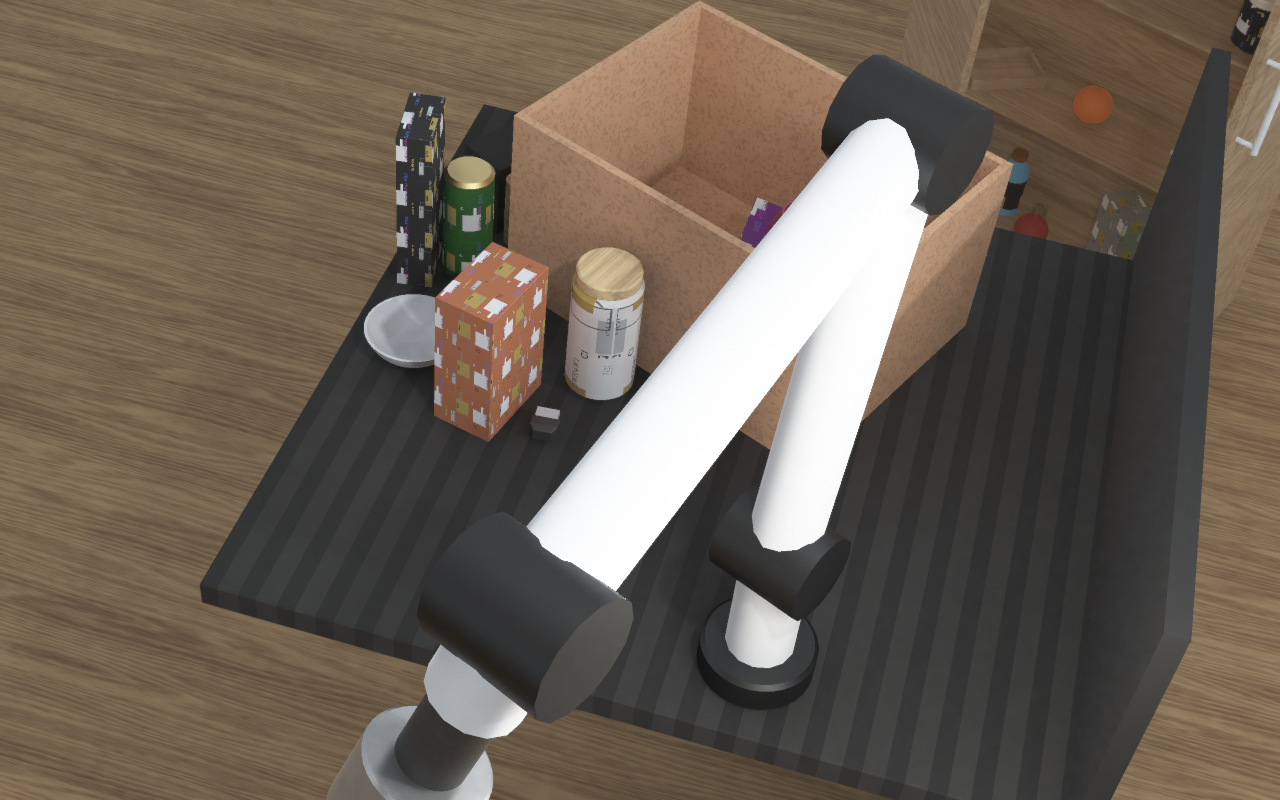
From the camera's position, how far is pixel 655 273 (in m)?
1.753

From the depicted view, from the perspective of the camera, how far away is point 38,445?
279.6 cm

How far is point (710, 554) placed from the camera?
1482 millimetres

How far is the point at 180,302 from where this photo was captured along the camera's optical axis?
3.052 metres

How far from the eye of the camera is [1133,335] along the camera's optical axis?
1880mm

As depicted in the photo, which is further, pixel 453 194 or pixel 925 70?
pixel 925 70

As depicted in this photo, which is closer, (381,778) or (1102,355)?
(381,778)

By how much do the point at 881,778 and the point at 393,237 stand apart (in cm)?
191.8

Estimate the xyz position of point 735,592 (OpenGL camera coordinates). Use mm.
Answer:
(81, -164, -1518)

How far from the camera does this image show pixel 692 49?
1.966m

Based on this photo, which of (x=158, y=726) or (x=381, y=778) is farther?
(x=158, y=726)

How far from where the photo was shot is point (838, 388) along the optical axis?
133.2 centimetres

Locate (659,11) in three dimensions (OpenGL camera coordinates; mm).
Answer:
(42, 830, -3812)

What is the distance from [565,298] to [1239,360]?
174.9 cm

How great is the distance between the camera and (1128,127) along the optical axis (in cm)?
316.3

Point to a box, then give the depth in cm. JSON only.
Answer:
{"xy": [489, 340], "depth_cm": 165.8}

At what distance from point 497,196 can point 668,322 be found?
282 millimetres

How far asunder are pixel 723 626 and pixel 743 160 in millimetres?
644
